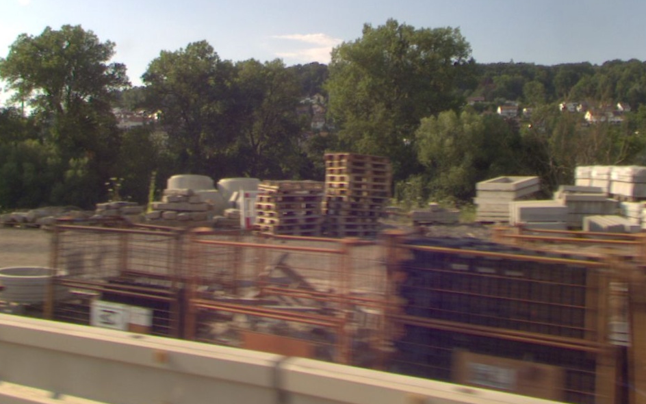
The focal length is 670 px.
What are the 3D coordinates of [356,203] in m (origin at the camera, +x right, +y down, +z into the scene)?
(0.70, 0.02, 14.64)

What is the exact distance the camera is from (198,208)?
48.6 ft

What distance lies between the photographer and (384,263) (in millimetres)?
10895

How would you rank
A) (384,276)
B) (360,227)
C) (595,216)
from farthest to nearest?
(595,216)
(360,227)
(384,276)

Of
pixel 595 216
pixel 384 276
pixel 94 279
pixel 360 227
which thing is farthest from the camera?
pixel 595 216

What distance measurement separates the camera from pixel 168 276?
9149 millimetres

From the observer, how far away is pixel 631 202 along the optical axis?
16.4m

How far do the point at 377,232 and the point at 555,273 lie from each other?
496 centimetres

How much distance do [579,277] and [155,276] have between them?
246 inches

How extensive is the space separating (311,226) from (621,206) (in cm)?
787

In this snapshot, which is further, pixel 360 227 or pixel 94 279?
pixel 360 227

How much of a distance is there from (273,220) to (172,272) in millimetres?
4519

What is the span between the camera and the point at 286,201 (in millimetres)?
14699

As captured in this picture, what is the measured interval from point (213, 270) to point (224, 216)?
295 inches

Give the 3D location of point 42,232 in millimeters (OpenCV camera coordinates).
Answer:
(-5995, 629, 14008)

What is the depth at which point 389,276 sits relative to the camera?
976 centimetres

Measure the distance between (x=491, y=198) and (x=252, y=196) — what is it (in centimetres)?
647

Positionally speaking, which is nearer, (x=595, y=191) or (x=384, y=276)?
(x=384, y=276)

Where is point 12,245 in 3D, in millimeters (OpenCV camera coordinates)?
(-5646, 766, 11930)

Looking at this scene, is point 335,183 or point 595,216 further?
point 595,216

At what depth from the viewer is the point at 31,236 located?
13193mm

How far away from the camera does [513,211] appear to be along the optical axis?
629 inches

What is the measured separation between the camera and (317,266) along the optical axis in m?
10.4
